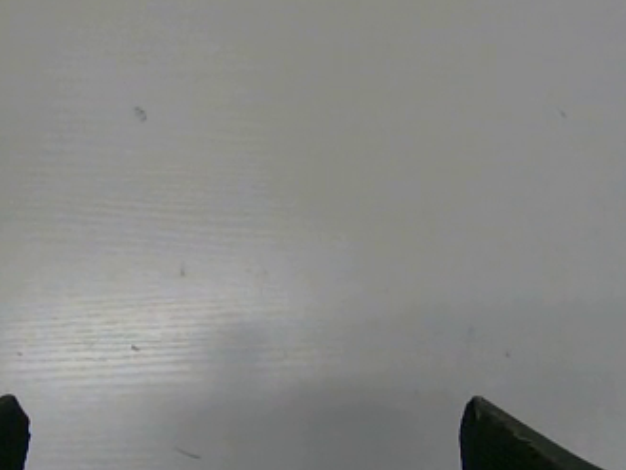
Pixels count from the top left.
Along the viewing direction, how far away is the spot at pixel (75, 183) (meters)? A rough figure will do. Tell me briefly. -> 0.36 m or so.
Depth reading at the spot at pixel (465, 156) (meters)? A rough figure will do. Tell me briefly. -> Estimated at 0.39 m.
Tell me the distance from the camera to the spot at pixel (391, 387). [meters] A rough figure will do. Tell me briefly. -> That's 0.36 m.
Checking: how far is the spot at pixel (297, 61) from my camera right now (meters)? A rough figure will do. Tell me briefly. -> Around 0.39 m.
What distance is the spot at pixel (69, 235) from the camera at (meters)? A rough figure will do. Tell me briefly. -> Somewhere near 0.36 m.
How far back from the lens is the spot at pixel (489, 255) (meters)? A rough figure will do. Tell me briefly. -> About 0.38 m from the camera.
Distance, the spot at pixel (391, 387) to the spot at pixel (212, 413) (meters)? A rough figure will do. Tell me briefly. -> Looks like 0.09 m.
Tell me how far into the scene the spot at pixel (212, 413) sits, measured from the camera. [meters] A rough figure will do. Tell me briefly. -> Looks like 0.35 m.
